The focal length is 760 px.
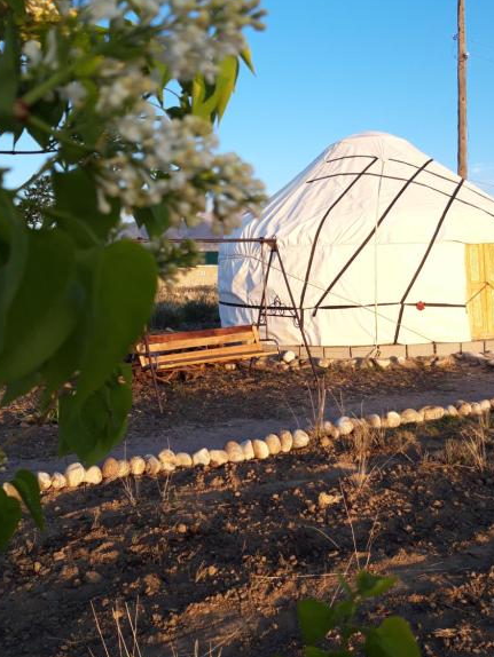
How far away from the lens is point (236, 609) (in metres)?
3.08

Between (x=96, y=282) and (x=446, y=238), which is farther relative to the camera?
(x=446, y=238)

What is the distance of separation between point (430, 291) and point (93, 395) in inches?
421

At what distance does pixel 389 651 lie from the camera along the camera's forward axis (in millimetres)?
924

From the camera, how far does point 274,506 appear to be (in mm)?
4345

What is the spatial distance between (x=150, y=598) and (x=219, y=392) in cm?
565

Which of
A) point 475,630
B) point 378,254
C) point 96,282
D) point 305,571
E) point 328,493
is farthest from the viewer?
point 378,254

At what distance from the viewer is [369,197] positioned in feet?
39.1

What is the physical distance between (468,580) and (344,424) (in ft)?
10.3

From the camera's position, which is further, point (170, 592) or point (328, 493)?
point (328, 493)

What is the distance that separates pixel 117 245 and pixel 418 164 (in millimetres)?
12964

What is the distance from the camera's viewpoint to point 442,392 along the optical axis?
28.5 feet

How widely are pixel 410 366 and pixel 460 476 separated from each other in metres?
5.79

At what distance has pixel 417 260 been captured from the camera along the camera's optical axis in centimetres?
1130

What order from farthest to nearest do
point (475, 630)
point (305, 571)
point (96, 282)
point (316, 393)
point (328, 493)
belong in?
point (316, 393) > point (328, 493) > point (305, 571) > point (475, 630) > point (96, 282)

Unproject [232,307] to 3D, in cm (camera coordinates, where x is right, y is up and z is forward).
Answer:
(-25, 36, 1285)

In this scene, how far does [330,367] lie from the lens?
1044 centimetres

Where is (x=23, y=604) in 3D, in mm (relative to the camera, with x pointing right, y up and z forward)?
(-930, -1152, 3240)

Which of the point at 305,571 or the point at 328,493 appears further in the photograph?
the point at 328,493

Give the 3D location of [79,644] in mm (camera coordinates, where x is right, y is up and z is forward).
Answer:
(-615, -1166, 2860)

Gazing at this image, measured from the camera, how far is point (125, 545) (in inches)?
150

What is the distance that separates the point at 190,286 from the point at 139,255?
3041 centimetres

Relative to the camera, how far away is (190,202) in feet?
2.21
